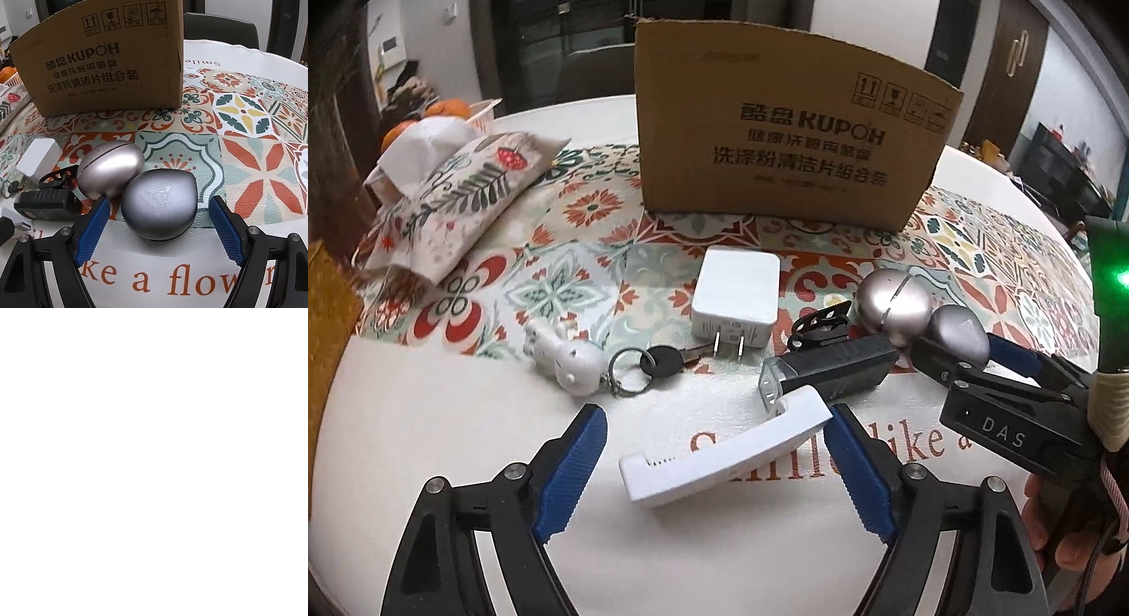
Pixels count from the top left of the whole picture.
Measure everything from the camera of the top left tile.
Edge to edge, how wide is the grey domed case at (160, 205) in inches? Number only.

2.0

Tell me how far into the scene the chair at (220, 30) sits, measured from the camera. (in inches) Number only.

19.7

